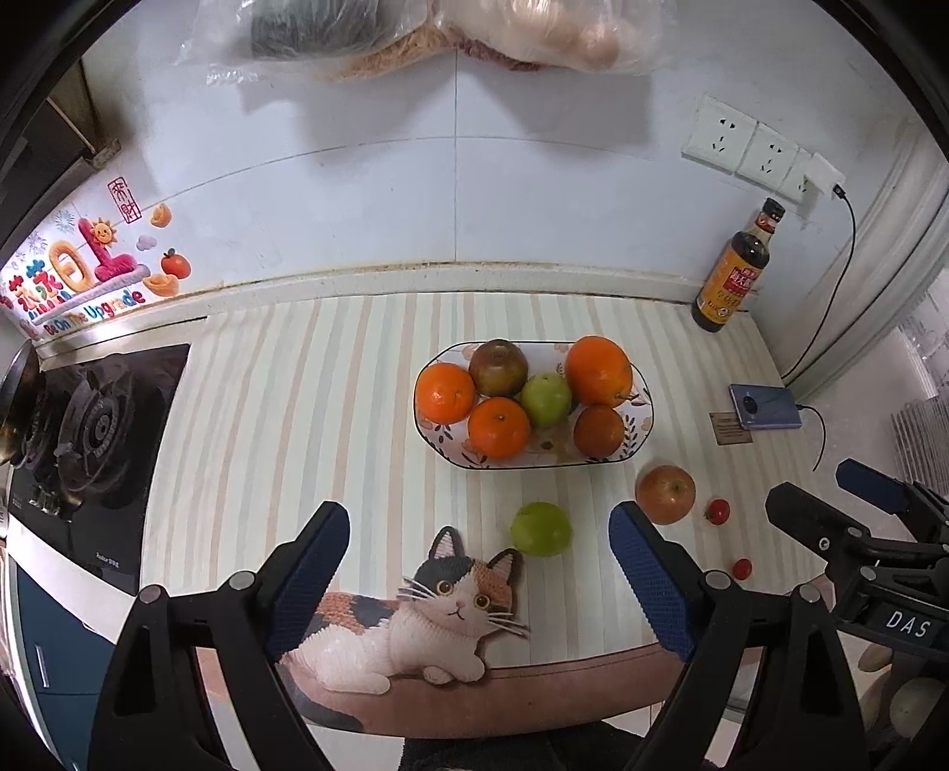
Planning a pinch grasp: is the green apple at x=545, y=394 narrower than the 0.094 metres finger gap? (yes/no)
Yes.
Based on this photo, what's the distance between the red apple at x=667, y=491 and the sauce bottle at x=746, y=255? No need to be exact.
0.34 metres.
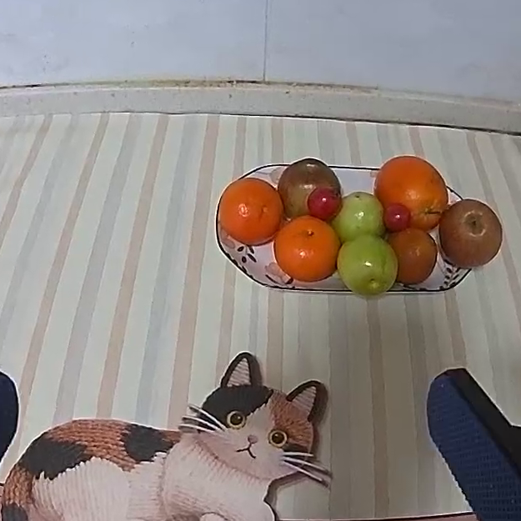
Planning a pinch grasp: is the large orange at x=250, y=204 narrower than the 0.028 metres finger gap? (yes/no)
No.
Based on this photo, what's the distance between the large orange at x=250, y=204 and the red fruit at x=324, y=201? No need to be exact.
0.07 metres.
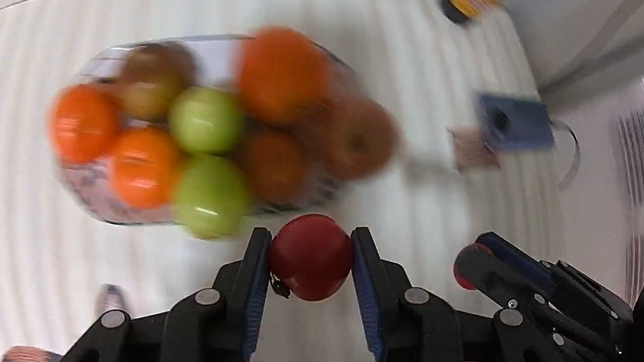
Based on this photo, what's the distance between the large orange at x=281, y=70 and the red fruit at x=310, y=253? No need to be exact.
0.15 metres.
